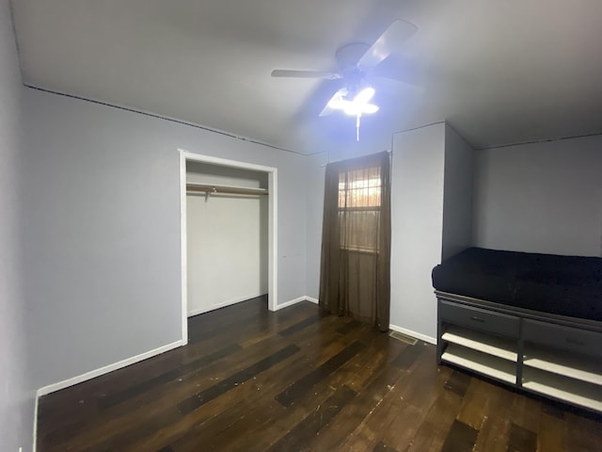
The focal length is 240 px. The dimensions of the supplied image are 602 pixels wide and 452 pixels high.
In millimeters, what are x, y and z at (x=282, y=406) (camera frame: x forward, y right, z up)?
(1740, -134, -1319)

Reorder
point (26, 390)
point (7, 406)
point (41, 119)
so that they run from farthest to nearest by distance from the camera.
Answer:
point (41, 119) → point (26, 390) → point (7, 406)

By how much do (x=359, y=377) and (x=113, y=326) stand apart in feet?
7.26

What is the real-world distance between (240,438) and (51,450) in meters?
1.10

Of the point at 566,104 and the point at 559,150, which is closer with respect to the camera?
the point at 566,104

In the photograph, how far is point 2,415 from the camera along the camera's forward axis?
792mm

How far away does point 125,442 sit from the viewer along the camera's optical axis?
1465 mm

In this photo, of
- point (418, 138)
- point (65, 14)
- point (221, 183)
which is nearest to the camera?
point (65, 14)

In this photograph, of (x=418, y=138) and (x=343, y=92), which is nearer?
(x=343, y=92)

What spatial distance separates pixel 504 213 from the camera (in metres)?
3.12

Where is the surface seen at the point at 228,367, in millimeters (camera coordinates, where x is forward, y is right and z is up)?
(2180, -669, -1299)

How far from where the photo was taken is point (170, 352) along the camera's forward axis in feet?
7.91

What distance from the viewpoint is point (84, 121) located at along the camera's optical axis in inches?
76.3

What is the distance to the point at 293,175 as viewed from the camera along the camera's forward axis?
3.64 m

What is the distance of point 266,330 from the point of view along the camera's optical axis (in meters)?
2.85

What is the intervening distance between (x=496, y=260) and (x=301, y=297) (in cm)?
259

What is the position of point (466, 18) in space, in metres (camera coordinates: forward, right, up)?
(1.13, 0.79, 0.99)

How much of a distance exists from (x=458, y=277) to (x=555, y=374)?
97 centimetres

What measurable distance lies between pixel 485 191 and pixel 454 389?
8.44 feet

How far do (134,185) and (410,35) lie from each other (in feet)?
7.79

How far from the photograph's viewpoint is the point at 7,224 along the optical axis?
3.38ft

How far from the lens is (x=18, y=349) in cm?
123

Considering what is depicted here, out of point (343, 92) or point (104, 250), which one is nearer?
point (343, 92)
